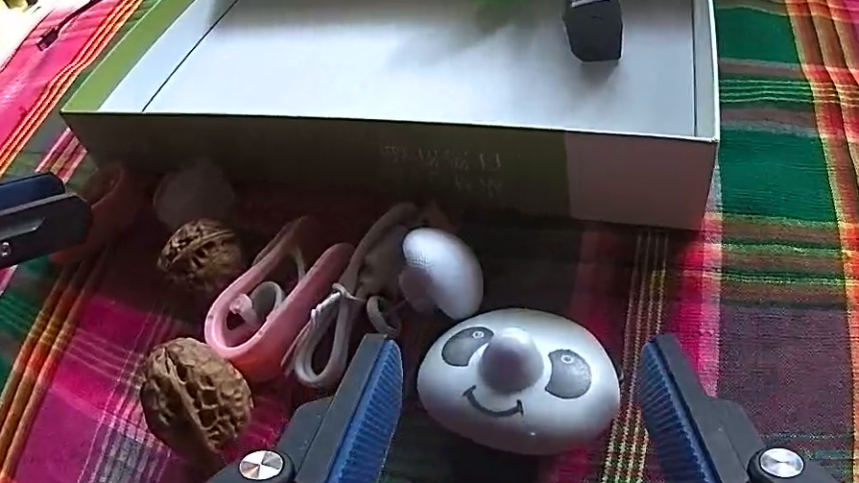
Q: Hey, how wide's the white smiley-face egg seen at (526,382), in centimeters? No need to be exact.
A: About 4 cm across.
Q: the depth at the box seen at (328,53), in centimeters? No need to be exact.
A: Close to 24 cm.
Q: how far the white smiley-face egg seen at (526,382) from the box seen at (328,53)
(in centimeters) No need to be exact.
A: The distance is about 18 cm.
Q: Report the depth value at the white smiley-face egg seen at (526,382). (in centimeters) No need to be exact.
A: 12 cm.
